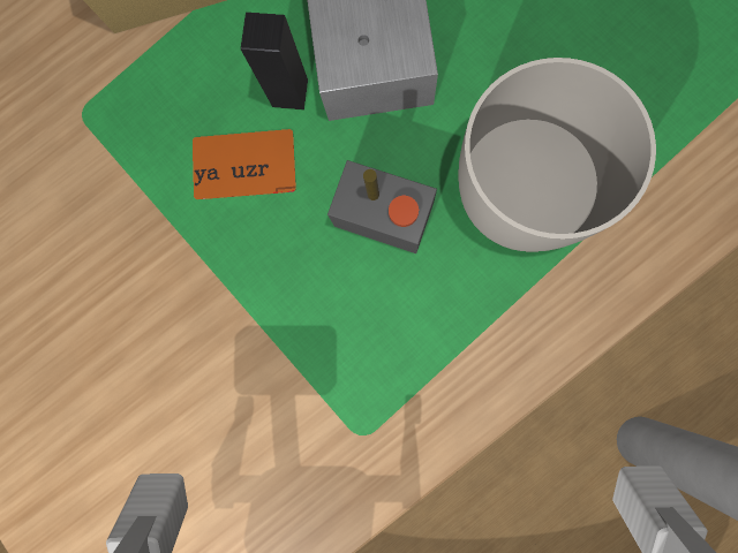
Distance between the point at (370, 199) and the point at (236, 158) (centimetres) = 13.2
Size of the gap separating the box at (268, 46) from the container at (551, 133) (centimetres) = 13.5
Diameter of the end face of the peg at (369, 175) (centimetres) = 0.9
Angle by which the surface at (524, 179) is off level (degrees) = 0
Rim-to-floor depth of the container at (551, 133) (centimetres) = 8.3
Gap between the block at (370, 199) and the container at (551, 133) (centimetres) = 1.8
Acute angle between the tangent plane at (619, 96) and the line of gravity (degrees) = 0
